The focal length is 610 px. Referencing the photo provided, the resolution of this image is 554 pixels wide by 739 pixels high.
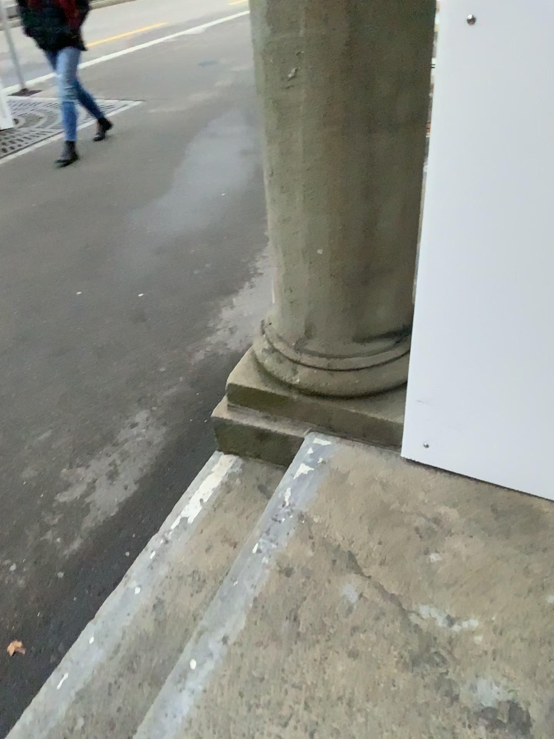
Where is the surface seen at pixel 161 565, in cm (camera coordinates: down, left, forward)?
(56, 31, 167)

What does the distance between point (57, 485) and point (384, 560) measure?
1148 mm

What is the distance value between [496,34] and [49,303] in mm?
2595

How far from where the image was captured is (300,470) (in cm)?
170

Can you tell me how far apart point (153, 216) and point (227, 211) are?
487 millimetres

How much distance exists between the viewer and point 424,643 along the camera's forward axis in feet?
4.18

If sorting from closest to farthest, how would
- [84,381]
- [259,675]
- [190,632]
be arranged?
[259,675] → [190,632] → [84,381]

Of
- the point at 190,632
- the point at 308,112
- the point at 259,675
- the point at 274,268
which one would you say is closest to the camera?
the point at 259,675

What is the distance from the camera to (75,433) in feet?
7.39

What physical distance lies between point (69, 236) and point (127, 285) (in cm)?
88

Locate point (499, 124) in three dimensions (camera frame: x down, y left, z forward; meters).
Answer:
(-0.43, -0.40, 1.10)

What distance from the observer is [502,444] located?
151 cm

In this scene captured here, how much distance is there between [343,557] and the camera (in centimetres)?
146

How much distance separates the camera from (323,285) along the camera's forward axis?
1.60m

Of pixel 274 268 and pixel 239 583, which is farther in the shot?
pixel 274 268

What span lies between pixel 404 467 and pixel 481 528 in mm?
267

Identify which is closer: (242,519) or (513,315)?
(513,315)

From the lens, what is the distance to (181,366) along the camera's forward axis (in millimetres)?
2545

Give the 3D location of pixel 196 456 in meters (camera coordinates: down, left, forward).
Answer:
(0.32, 0.27, 2.06)

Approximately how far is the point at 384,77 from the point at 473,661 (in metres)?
1.23

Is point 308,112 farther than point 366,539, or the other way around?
point 366,539

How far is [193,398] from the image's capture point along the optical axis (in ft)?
7.75

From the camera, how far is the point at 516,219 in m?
1.18
